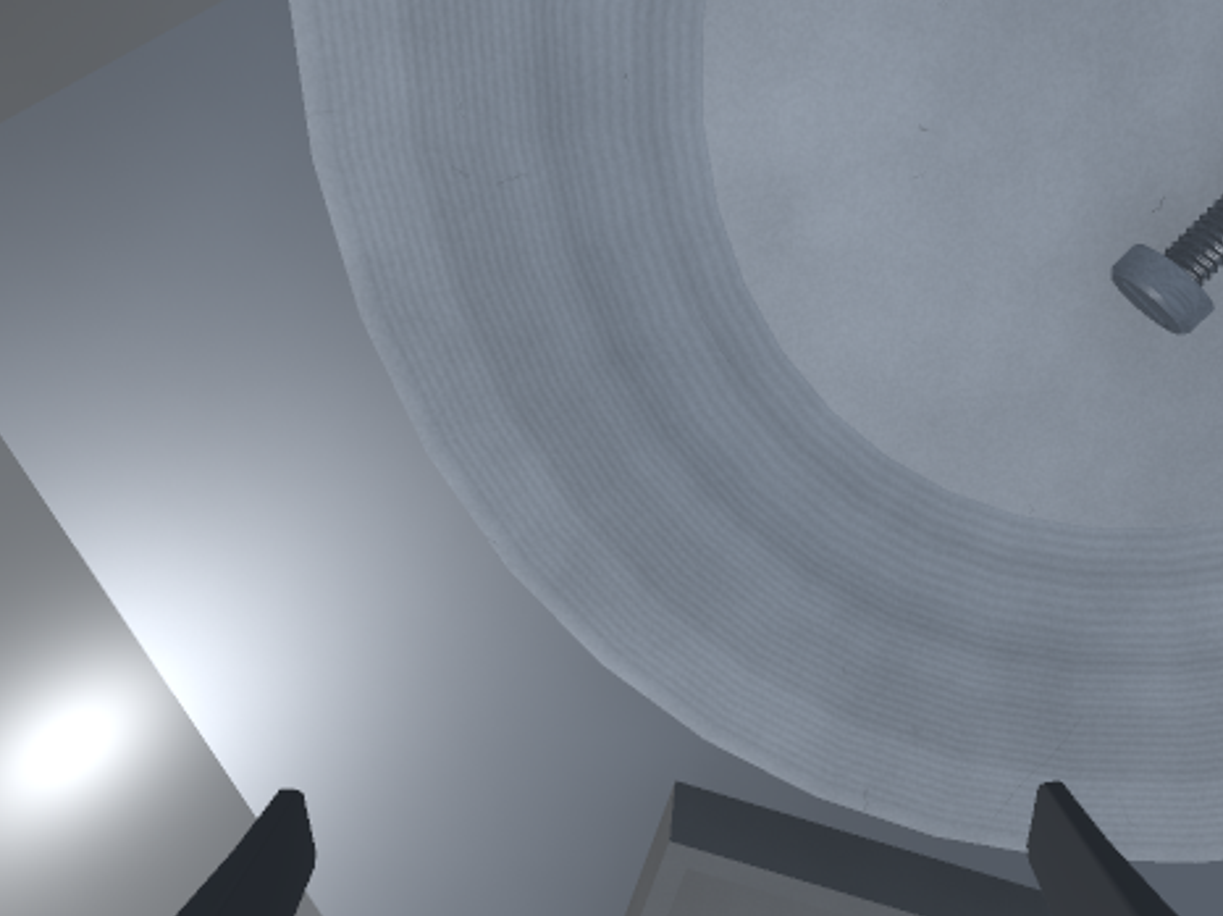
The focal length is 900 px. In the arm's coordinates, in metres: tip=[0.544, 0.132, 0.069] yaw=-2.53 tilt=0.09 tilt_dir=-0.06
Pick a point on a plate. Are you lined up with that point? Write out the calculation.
Plate: at (912, 339)
Where the gripper would land: (688, 641)
Gap right in the picture: about 0.036 m
Gap up in the picture: about 0.048 m
Picture right, in the arm's axes = (cos(yaw), sin(yaw)) = (cos(-2.53), sin(-2.53)) = (-0.819, -0.574)
Picture up, in the arm's axes = (-sin(yaw), cos(yaw)) = (0.574, -0.819)
Move = gap right * picture right + gap up * picture up = 0.036 * (-0.819, -0.574) + 0.048 * (0.574, -0.819) = (-0.002, -0.060) m
Target = tip + move = (0.544, 0.132) + (-0.002, -0.060) = (0.542, 0.072) m
Length of the move = sqrt((-0.002)^2 + (-0.060)^2) = 0.060 m
Lined up (within 0.02 m)? 0.060 >= 0.02, so no
